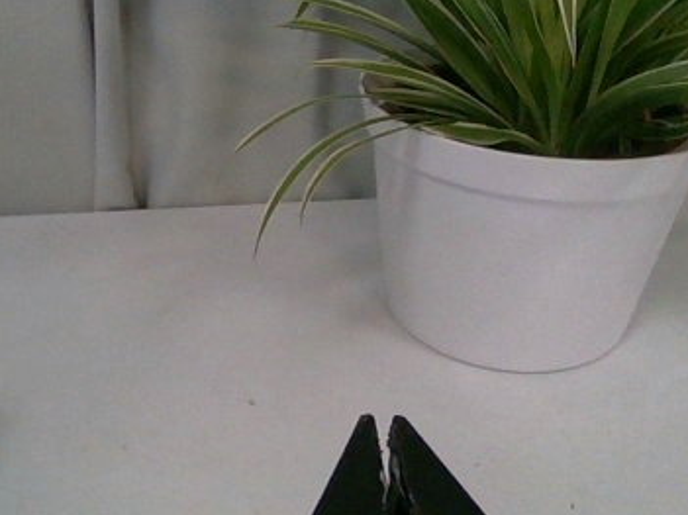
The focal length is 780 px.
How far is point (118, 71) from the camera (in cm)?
48.0
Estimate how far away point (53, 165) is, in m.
0.526
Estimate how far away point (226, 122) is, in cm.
52.2
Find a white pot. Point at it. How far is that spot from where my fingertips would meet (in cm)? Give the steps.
Where the fingertips would meet: at (360, 433), depth ~ 10.0 cm
White pot: at (534, 247), depth ~ 34.8 cm
Forward = object depth - fingertip depth = 34.8 - 10.0 = 24.8 cm
Right of the fingertips ~ 9.7 cm
Down from the fingertips ~ -2.7 cm
Distance = sqrt(forward**2 + right**2 + down**2) = sqrt(24.8**2 + 9.7**2 + (-2.7)**2) = 26.8 cm
